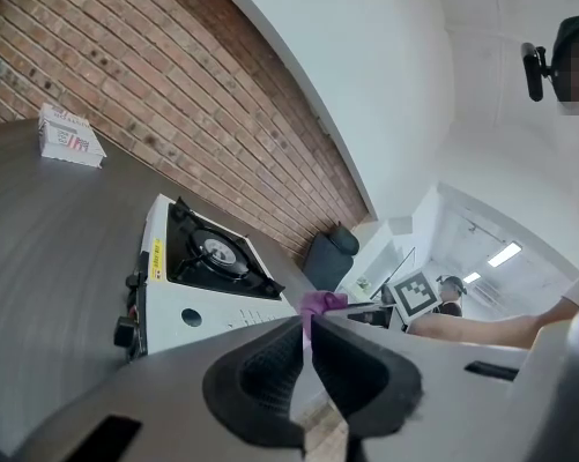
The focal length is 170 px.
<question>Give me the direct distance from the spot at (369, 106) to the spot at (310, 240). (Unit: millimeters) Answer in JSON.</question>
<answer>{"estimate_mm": 969}</answer>
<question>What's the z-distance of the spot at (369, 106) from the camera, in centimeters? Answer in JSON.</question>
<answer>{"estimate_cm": 76.9}</answer>
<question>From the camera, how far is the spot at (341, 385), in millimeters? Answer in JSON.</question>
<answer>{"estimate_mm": 73}</answer>
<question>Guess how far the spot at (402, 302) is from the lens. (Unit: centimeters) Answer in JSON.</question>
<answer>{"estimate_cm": 21.8}</answer>
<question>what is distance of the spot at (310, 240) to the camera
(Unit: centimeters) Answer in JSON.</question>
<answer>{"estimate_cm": 132.3}</answer>
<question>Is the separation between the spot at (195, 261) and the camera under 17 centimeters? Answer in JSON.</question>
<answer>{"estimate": false}</answer>
